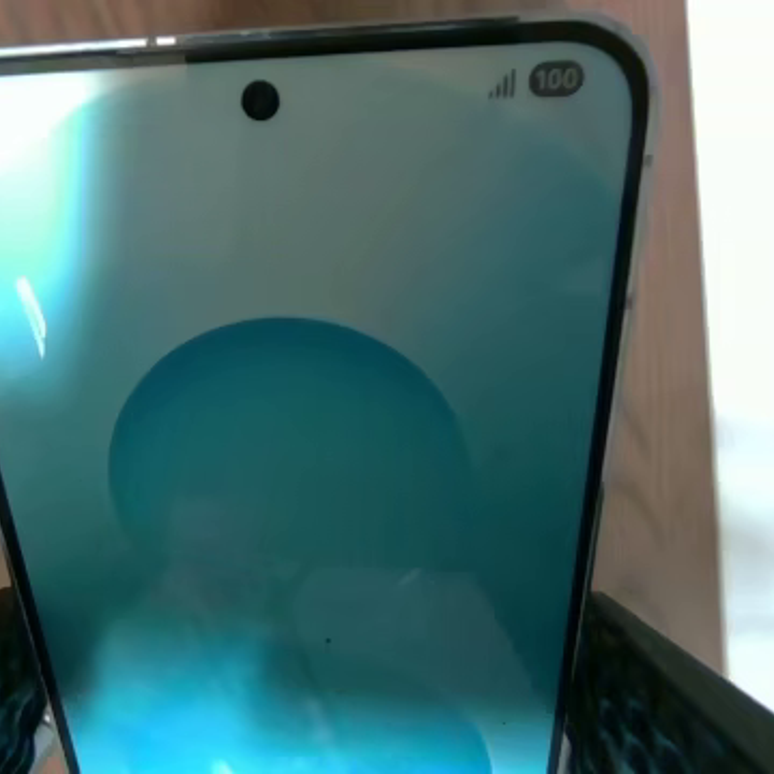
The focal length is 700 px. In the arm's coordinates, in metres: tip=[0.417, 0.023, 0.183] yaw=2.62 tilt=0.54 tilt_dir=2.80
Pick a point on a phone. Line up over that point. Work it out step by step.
Phone: at (276, 235)
Going straight down, the gripper lands at: (286, 635)
Error right in the image ≈ -0.004 m
Error up in the image ≈ 0.055 m
Image right, in the arm's axes = (cos(yaw), sin(yaw)) = (cos(2.62), sin(2.62)) = (-0.867, 0.498)
Image up, in the arm's axes = (-sin(yaw), cos(yaw)) = (-0.498, -0.867)
Move = error right · image right + error up · image up = -0.004 · (-0.867, 0.498) + 0.055 · (-0.498, -0.867) = (-0.024, -0.050) m
New position = tip + move = (0.417, 0.023) + (-0.024, -0.050) = (0.393, -0.027) m
Distance to move = √((-0.024)² + (-0.050)²) = 0.055 m
Lined up before moving (within 0.02 m)? 0.055 ≥ 0.02, so no
